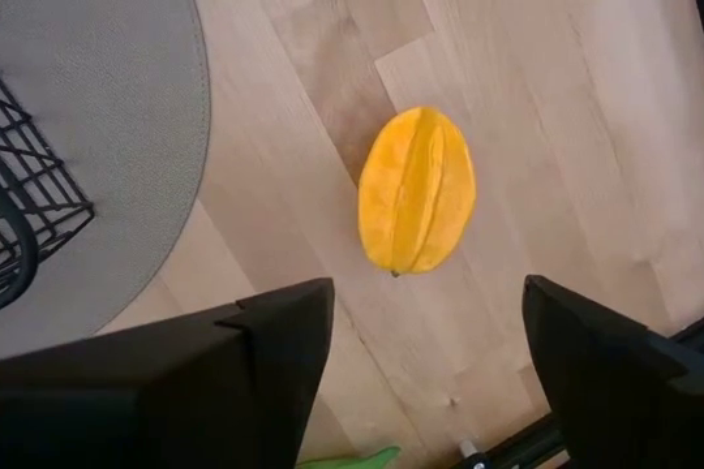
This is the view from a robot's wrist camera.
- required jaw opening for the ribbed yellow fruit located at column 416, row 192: 72mm.
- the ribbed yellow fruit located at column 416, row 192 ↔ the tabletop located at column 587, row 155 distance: 163mm.
